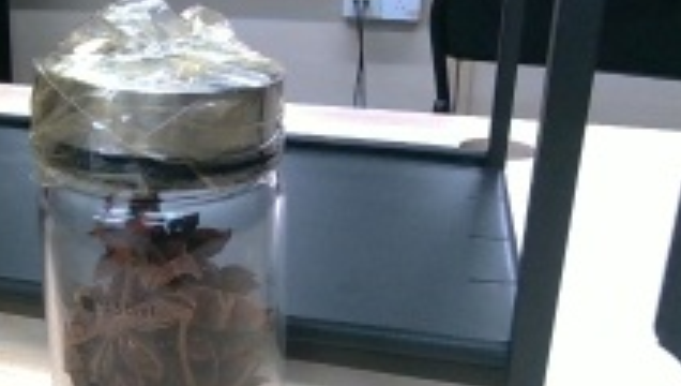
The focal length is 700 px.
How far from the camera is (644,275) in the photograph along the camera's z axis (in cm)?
36.5

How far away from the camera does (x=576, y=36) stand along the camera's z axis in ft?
0.660

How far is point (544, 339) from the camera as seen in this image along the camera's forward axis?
23.9 centimetres

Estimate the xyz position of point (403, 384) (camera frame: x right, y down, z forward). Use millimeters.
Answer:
(22, 70, 265)

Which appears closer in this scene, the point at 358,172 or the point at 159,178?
the point at 159,178

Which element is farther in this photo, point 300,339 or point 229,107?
point 300,339

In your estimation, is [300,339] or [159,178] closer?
[159,178]

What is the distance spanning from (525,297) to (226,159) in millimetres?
121

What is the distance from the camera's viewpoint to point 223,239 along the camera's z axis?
16.9 cm

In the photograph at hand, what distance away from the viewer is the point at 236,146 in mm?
160

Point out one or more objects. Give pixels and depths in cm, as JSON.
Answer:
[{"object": "star anise jar", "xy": [162, 303], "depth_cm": 16.8}]

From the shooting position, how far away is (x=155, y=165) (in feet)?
0.505

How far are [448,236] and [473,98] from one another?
1575 mm

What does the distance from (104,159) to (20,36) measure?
2.211 metres

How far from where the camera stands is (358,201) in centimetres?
39.9

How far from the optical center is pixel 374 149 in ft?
1.547

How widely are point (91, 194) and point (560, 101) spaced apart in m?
0.134

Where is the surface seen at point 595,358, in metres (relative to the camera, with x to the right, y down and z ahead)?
(0.098, 0.064, 0.290)
